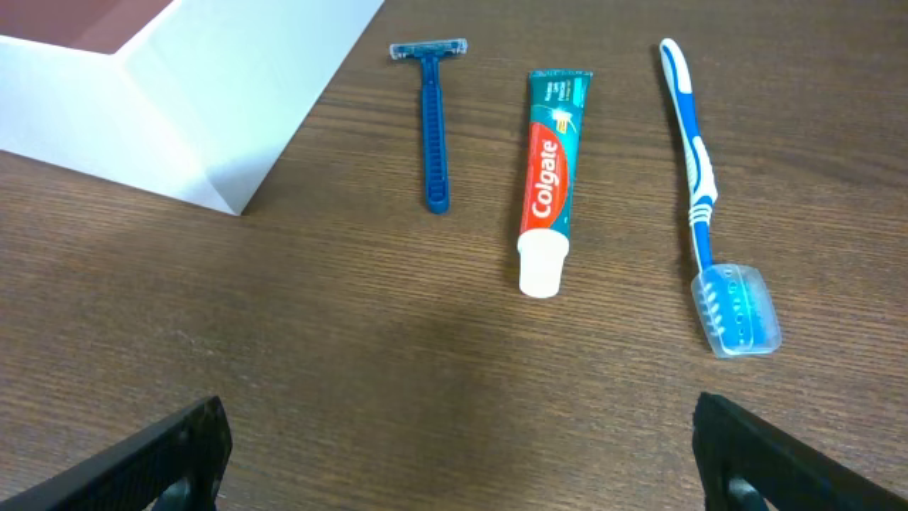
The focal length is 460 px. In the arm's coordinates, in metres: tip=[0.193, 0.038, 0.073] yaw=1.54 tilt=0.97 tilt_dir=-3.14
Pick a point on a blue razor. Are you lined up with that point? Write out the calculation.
Blue razor: pixel (430, 50)
Where the gripper would land if lowered straight down: (462, 468)
Error right in the image ≈ -0.017 m
Error up in the image ≈ 0.232 m
Image right, in the arm's axes = (cos(yaw), sin(yaw)) = (cos(1.54), sin(1.54)) = (0.031, 1.000)
Image up, in the arm's axes = (-sin(yaw), cos(yaw)) = (-1.000, 0.031)
Move = error right * image right + error up * image up = -0.017 * (0.031, 1.000) + 0.232 * (-1.000, 0.031) = (-0.233, -0.010) m
New position = tip + move = (0.193, 0.038) + (-0.233, -0.010) = (-0.040, 0.028) m
Length of the move = sqrt((-0.233)^2 + (-0.010)^2) = 0.233 m
Lined up (within 0.02 m)? 0.233 >= 0.02, so no
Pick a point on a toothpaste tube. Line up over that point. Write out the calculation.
Toothpaste tube: pixel (559, 85)
Where the gripper would land if lowered straight down: (462, 468)
Error right in the image ≈ 0.055 m
Error up in the image ≈ 0.189 m
Image right, in the arm's axes = (cos(yaw), sin(yaw)) = (cos(1.54), sin(1.54)) = (0.031, 1.000)
Image up, in the arm's axes = (-sin(yaw), cos(yaw)) = (-1.000, 0.031)
Move = error right * image right + error up * image up = 0.055 * (0.031, 1.000) + 0.189 * (-1.000, 0.031) = (-0.187, 0.061) m
New position = tip + move = (0.193, 0.038) + (-0.187, 0.061) = (0.006, 0.099) m
Length of the move = sqrt((-0.187)^2 + 0.061^2) = 0.197 m
Already lined up (within 0.02 m)? 0.197 >= 0.02, so no
